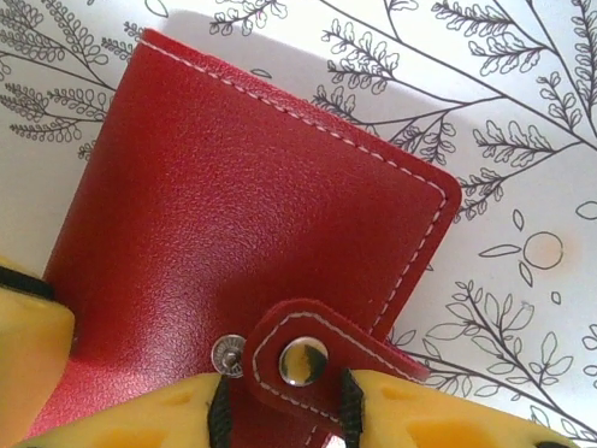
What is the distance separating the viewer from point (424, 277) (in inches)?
4.47

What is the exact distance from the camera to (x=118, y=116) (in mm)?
96

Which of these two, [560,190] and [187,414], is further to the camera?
[560,190]

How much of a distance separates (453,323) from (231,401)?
0.055m

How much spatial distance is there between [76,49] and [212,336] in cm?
7.5

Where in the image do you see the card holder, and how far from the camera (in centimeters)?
(241, 214), 9.3 centimeters

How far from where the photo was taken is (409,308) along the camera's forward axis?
115 mm

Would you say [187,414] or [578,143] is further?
[578,143]

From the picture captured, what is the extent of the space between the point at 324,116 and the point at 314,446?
0.068m

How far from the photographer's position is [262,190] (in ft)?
0.304

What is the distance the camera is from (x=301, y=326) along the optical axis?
8.6cm

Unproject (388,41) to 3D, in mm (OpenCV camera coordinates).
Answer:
(20, -42, 107)

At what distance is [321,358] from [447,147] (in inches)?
2.22

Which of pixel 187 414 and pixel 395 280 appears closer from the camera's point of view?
pixel 187 414

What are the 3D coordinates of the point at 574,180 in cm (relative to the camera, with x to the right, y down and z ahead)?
(6.4, -1.0, 11.0)

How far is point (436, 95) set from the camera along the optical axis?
10.8 centimetres

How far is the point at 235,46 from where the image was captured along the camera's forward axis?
10.8cm

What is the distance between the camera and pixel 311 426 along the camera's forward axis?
99 mm
